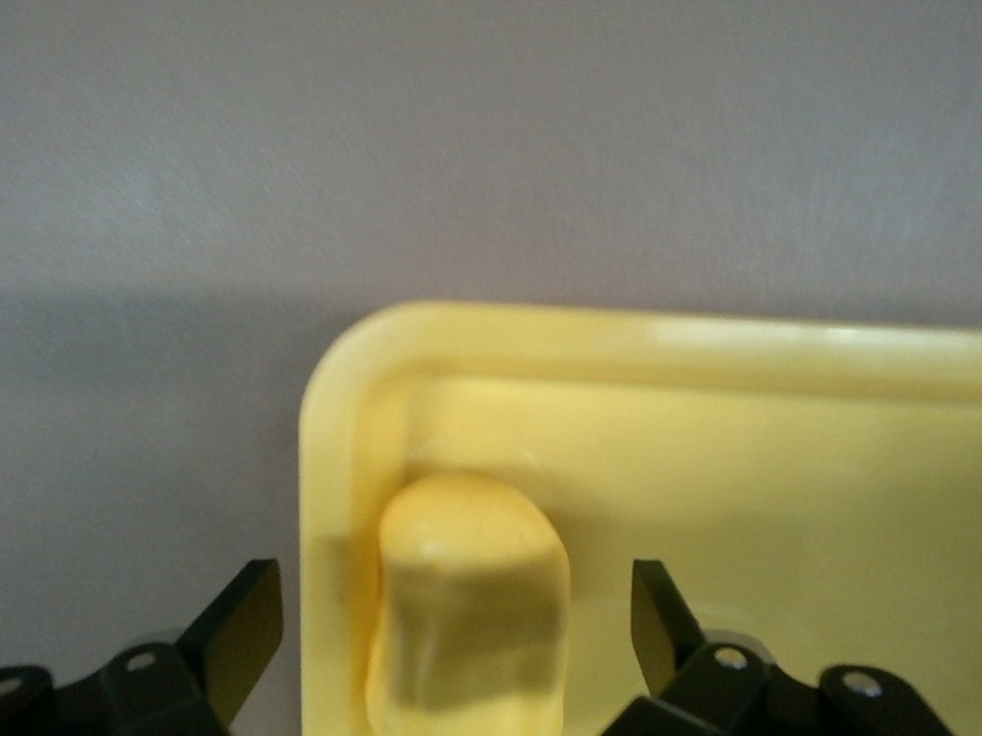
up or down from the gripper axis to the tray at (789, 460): up
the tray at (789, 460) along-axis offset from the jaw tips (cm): 2.1
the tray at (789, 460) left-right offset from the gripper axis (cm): right: 10.1
